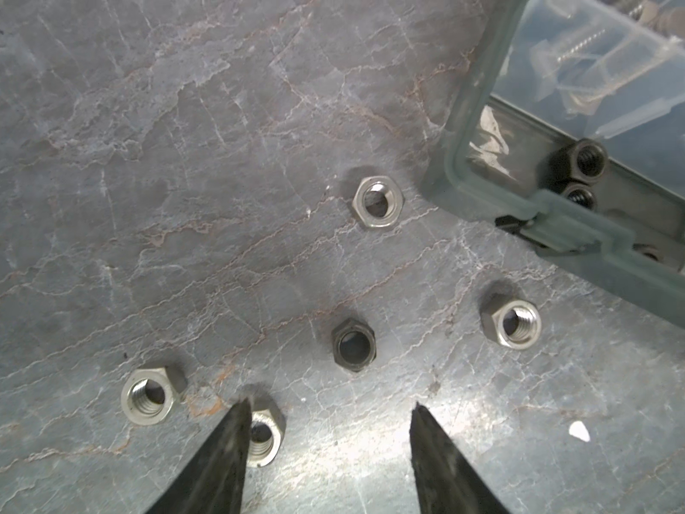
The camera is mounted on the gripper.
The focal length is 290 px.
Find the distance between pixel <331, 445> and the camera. 14.7 cm
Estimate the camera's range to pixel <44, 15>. 13.8 cm
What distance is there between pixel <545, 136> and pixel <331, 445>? 19.0 cm
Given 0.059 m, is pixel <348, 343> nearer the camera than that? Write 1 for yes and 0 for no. 0
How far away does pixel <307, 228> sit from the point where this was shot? 14.8 cm
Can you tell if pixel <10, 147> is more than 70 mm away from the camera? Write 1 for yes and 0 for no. 1
